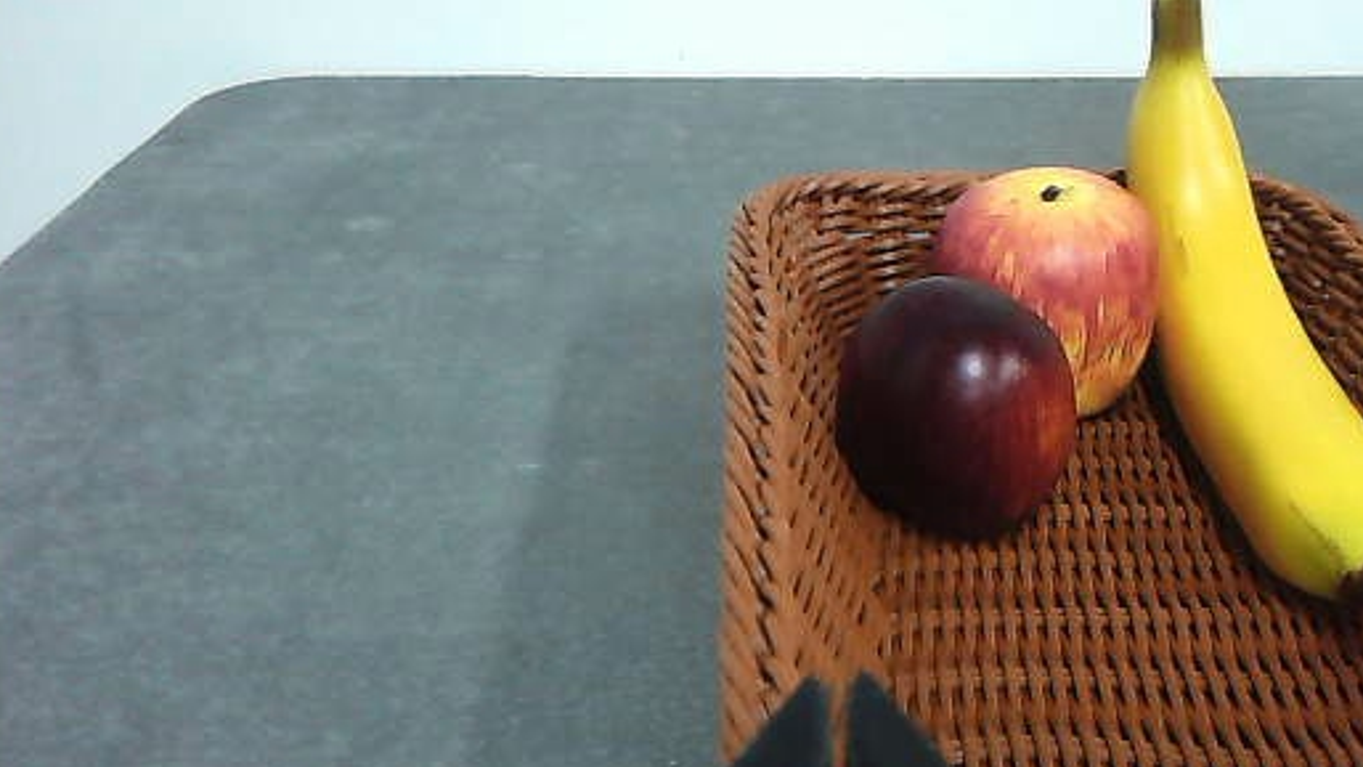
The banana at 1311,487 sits 29 cm from the camera.
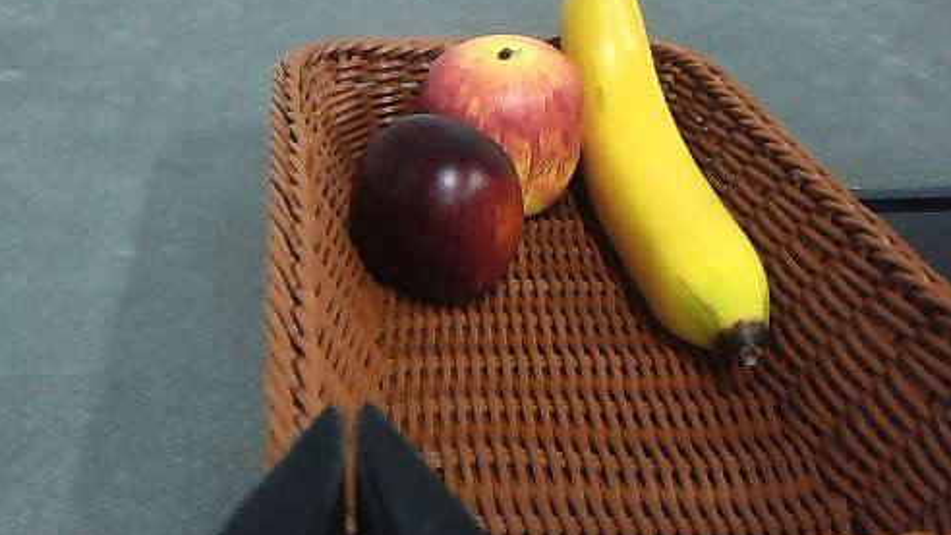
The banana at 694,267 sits 29 cm from the camera.
